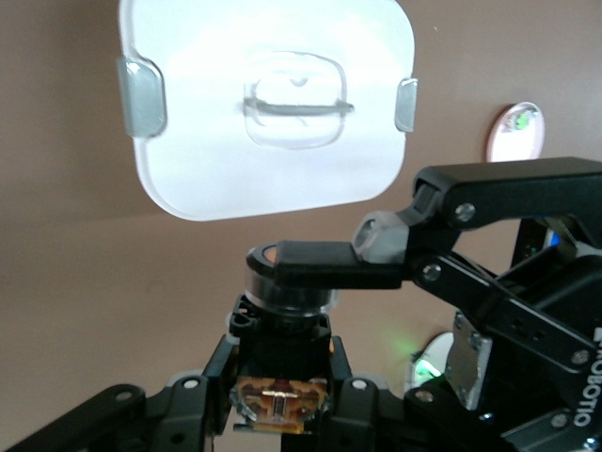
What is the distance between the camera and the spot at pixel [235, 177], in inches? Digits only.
14.7
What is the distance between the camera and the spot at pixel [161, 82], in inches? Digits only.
12.4
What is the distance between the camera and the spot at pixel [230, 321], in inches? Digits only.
4.7
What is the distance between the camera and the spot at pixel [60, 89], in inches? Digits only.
16.0
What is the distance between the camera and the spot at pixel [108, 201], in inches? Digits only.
18.2
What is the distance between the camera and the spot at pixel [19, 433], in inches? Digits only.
19.5
